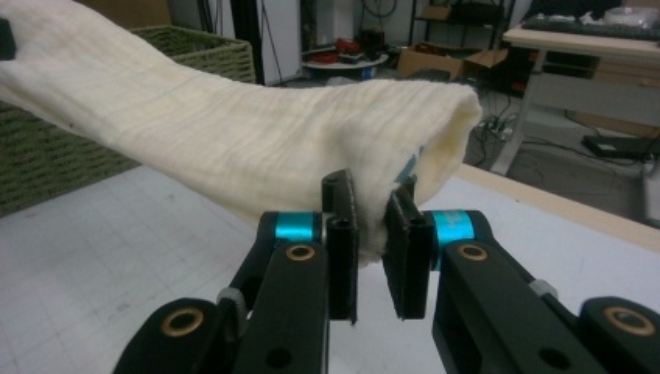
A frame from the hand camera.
Point (316, 22) — depth? A rough figure will do.
Around 10 feet
If I'm looking through this camera, how far away is point (558, 250)? A rough figure will do.
Around 1 foot
What's the range from the camera to point (305, 31)? A rough figure will do.
Around 10 feet
Say the depth of point (374, 49). A rough figure will do.
Around 10 feet
Can you tell how far point (598, 109) is from the camera? A rough figure will do.
Around 5 feet
Which of these two is further from the camera: point (575, 133), point (425, 64)?
Point (425, 64)
